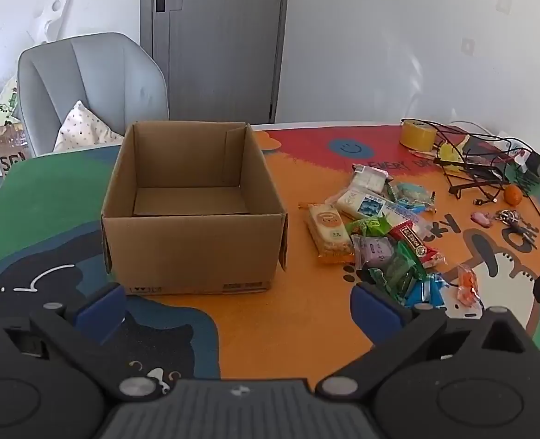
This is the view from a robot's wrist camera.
The point at (427, 41) is at a depth of 1.00 m.
Of the two, the point at (255, 38) and the point at (68, 334), the farther is the point at (255, 38).
As for the point at (195, 230) and the point at (87, 277), the farther away is the point at (87, 277).
The distance from the camera to the point at (227, 252) comes out to 0.29 m.
The range from the camera to the point at (207, 336) is 0.29 m.
